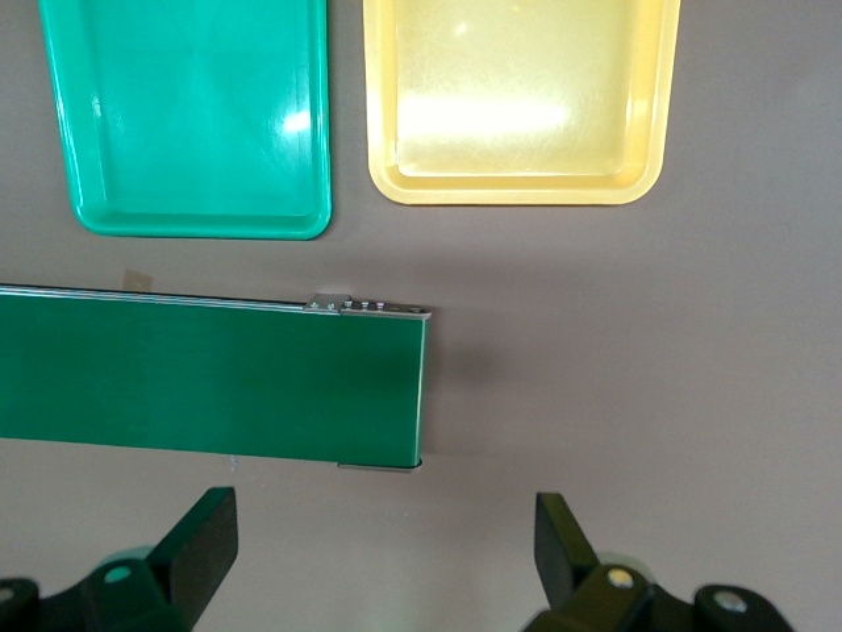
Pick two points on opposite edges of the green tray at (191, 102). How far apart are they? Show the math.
True size ≈ 25.1 cm
Edges: (58, 119), (326, 119)
Size in pixels = 326 - 58 = 268 px
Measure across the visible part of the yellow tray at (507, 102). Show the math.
True size ≈ 26.4 cm
Edges: (367, 102), (667, 102)
Size in pixels = 667 - 367 = 300 px
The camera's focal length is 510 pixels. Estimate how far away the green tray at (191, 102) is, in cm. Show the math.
Distance = focal length · true size / size in pixels = 510 · 25.1 / 268 = 47.8 cm
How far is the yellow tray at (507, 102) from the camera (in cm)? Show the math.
Distance = focal length · true size / size in pixels = 510 · 26.4 / 300 = 44.9 cm
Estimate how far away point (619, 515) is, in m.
0.580
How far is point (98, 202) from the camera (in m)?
0.502
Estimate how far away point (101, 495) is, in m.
0.602
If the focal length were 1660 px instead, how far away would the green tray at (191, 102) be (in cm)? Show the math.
Distance = focal length · true size / size in pixels = 1660 · 25.1 / 268 = 155.5 cm
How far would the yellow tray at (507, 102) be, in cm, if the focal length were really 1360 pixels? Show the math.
Distance = focal length · true size / size in pixels = 1360 · 26.4 / 300 = 119.7 cm
